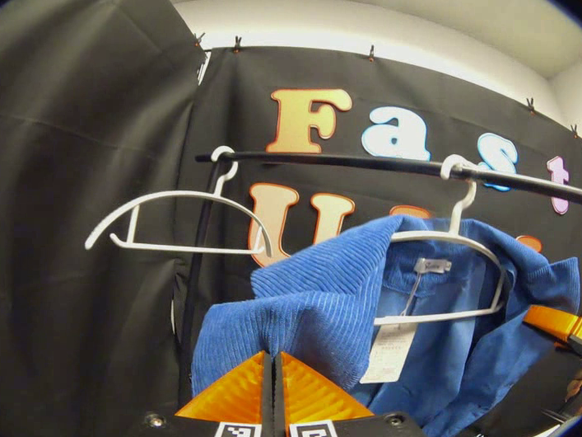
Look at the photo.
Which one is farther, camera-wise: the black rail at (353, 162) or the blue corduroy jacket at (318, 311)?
The black rail is further away.
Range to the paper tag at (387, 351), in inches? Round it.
Estimated at 9 inches.
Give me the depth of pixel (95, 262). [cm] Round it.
Approximately 53 centimetres.
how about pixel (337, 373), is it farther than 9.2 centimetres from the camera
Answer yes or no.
yes
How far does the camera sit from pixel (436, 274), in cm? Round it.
Approximately 23 centimetres.
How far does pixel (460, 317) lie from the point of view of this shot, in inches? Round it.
9 inches or so.
